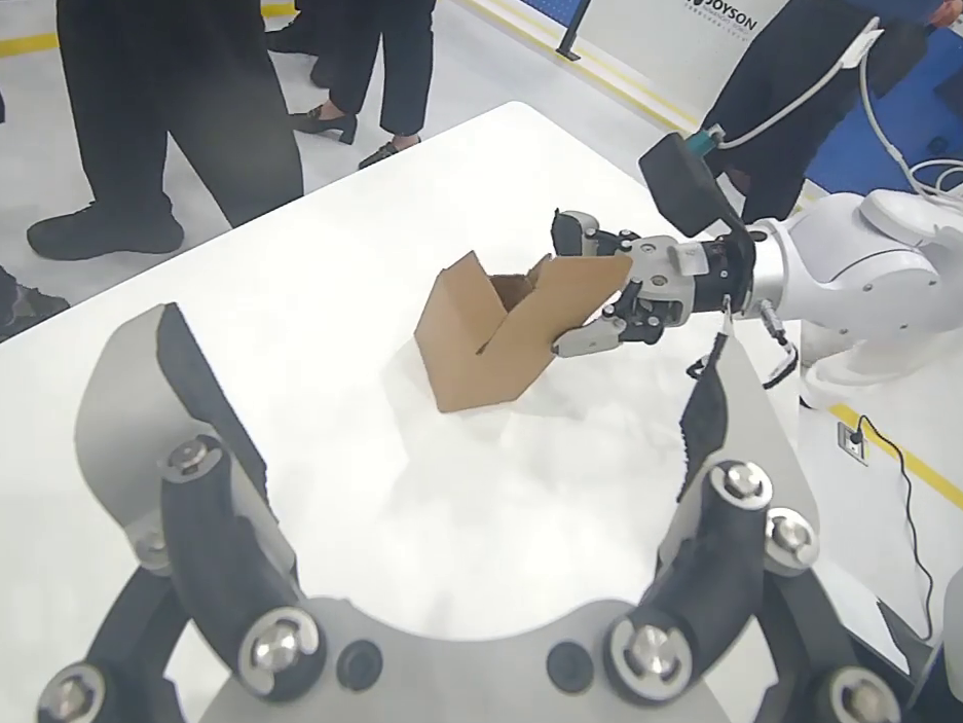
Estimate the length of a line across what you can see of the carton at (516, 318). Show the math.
Real size ≈ 10.0 cm
Opposite edges: (455, 262), (552, 351)
Apparent size = sqrt((552 - 455)^2 + (351 - 262)^2) = 132 px
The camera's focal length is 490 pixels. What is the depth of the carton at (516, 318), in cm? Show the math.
Depth = focal length * real size / apparent size = 490 * 10.0 / 132 = 37.1 cm
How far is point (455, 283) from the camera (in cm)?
36.7
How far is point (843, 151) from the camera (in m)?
2.71
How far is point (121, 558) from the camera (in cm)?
25.5
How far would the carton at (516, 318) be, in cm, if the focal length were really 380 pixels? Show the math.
Depth = focal length * real size / apparent size = 380 * 10.0 / 132 = 28.8 cm
